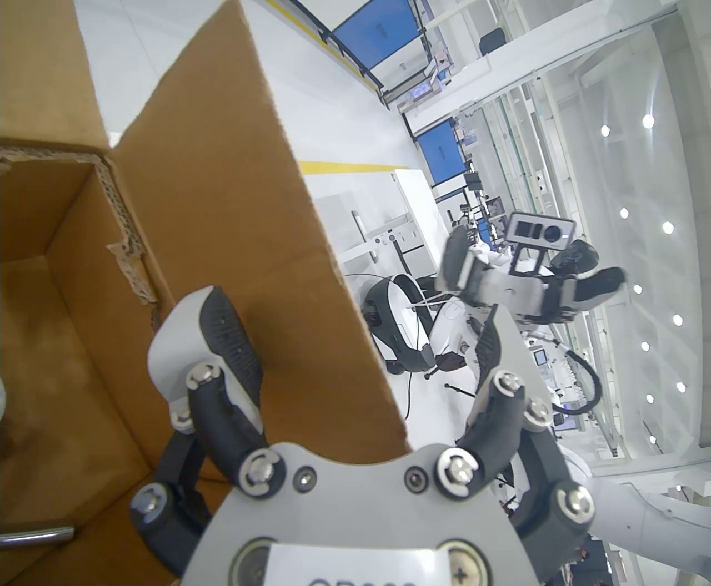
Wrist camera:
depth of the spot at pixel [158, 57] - 1.0 meters.
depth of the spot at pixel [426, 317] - 2.1 meters.
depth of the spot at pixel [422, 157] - 7.6 meters.
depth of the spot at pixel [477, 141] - 7.8 meters.
